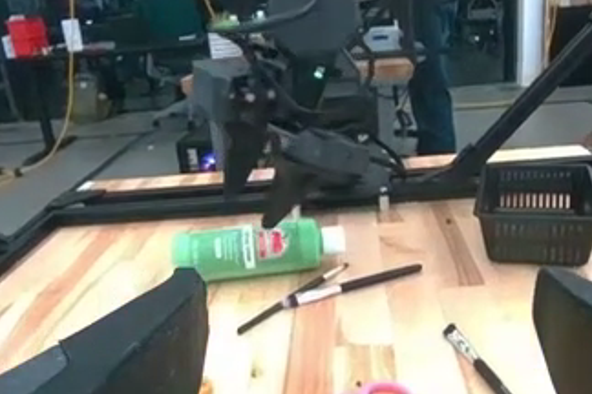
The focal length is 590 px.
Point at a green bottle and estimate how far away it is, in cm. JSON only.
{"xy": [245, 250], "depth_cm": 54.8}
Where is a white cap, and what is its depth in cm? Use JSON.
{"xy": [331, 232], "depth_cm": 57.4}
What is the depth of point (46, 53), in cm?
346.9
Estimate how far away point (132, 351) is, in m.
0.07
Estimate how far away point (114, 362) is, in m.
0.07
